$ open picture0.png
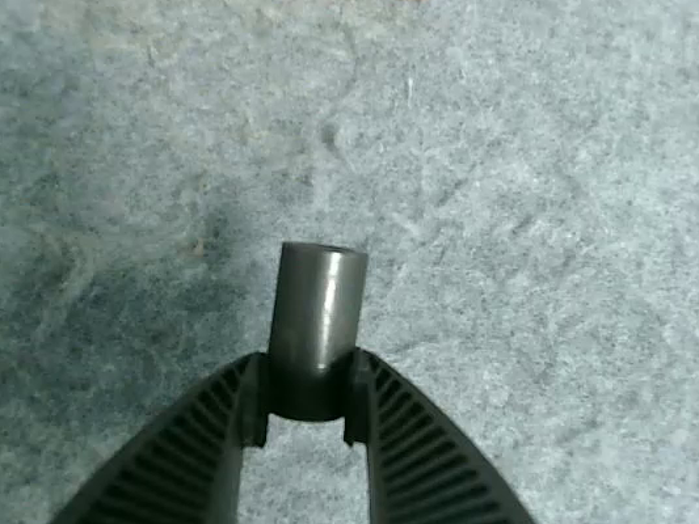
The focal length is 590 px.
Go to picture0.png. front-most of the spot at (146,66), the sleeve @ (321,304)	sleeve @ (321,304)
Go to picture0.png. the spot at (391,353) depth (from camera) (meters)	0.18
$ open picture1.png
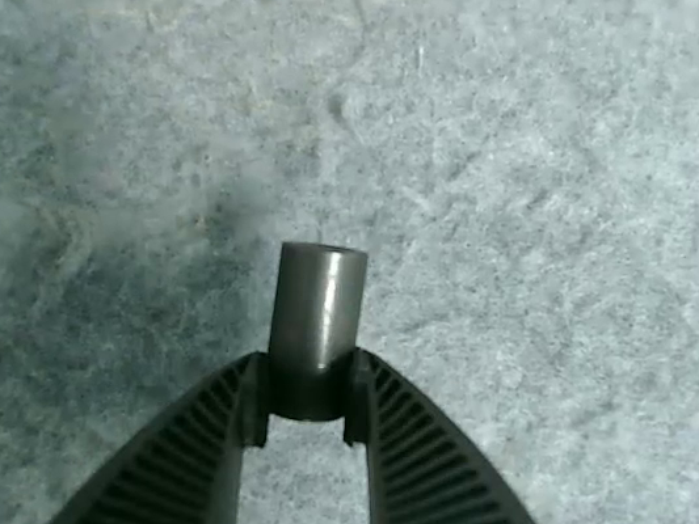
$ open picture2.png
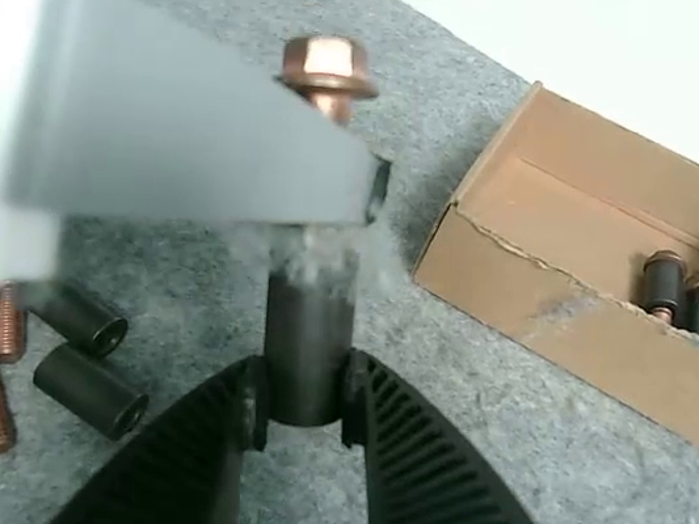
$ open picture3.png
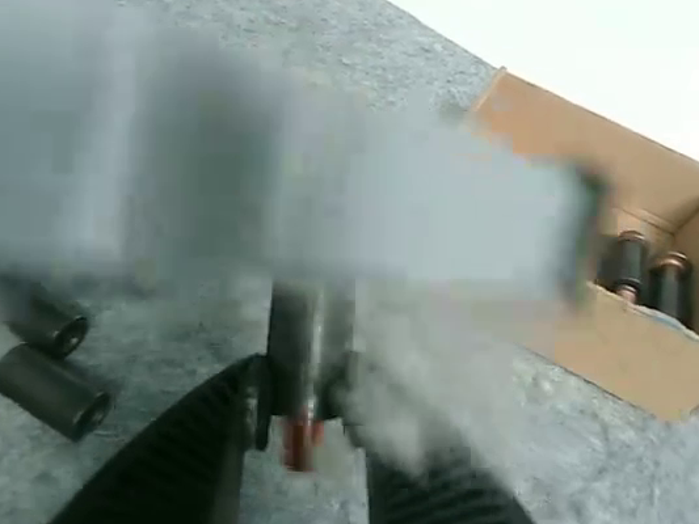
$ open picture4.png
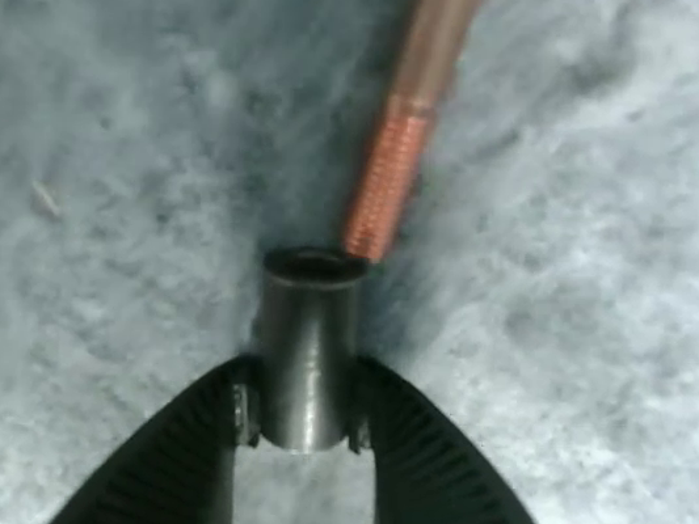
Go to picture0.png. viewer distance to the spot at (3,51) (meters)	0.19
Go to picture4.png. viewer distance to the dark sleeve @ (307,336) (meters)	0.10
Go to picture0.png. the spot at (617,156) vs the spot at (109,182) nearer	spot at (109,182)
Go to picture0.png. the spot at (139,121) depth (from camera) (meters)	0.19
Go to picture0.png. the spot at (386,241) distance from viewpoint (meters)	0.19
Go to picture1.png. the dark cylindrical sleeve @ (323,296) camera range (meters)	0.12
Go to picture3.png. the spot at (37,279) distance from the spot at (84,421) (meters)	0.07
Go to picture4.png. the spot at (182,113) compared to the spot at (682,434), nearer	spot at (182,113)
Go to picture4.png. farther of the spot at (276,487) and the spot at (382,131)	spot at (276,487)
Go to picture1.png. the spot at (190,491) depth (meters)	0.09
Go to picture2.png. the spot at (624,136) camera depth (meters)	0.34
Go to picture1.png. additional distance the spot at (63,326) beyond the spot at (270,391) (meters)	0.04
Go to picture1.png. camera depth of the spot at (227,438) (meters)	0.10
